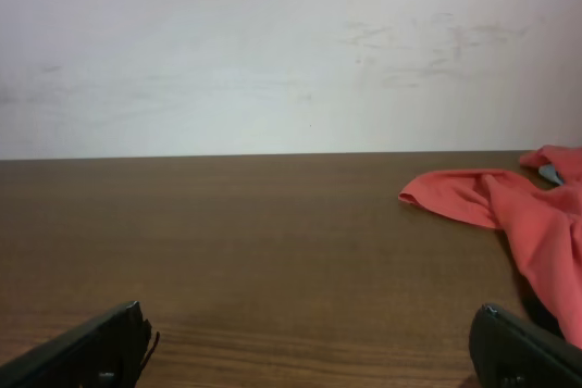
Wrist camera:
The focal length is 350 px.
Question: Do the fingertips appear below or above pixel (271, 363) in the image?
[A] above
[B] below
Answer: [A]

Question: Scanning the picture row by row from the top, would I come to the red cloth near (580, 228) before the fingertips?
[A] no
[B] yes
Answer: [B]

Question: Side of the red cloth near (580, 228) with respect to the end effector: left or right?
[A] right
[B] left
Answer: [A]

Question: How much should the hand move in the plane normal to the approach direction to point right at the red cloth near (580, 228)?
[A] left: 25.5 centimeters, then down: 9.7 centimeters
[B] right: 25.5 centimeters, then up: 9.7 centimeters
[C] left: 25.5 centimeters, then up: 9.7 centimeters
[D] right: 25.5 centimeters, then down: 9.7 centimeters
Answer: [D]

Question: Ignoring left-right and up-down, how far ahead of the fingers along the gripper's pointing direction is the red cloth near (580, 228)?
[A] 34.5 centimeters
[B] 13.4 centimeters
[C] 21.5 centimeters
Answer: [C]

